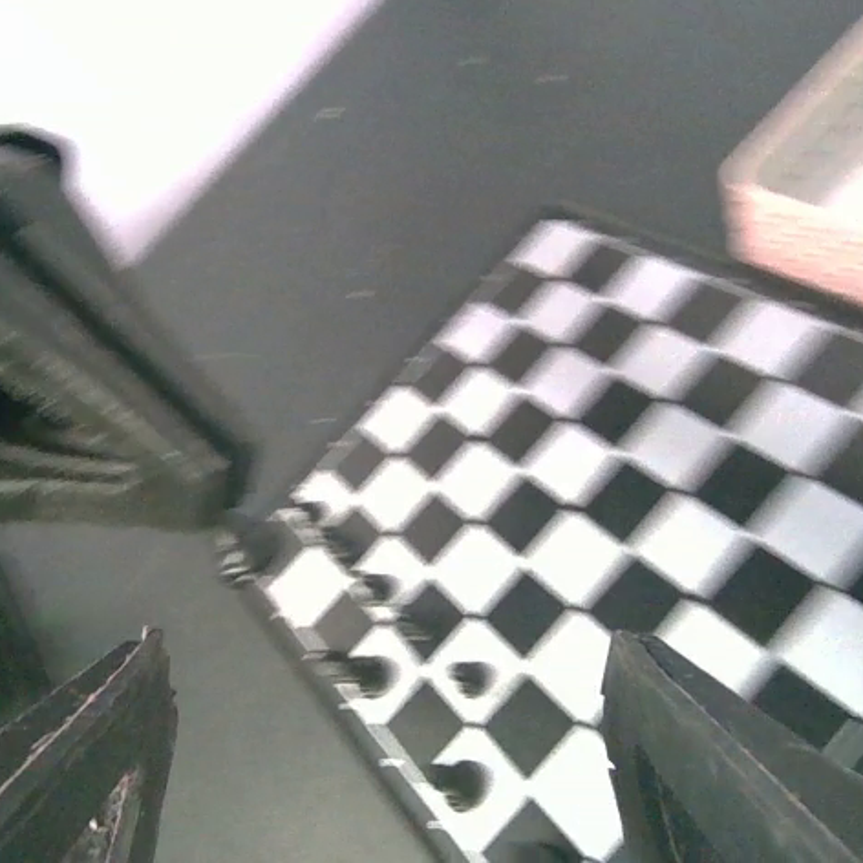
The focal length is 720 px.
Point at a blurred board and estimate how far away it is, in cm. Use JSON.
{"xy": [613, 481], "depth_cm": 31.0}
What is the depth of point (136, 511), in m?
0.129
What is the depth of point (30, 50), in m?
0.607
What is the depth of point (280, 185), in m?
0.600
